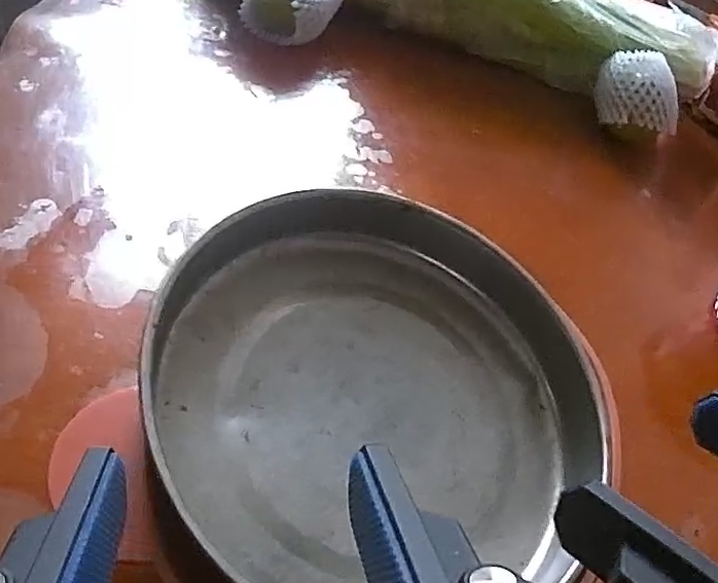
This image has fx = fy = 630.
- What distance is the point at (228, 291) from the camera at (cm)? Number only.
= 17.5
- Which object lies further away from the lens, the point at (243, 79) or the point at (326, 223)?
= point at (243, 79)
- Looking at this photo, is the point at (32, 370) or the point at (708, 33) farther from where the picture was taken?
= point at (708, 33)
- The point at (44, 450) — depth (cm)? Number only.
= 16.6
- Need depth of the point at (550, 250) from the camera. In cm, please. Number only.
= 30.6
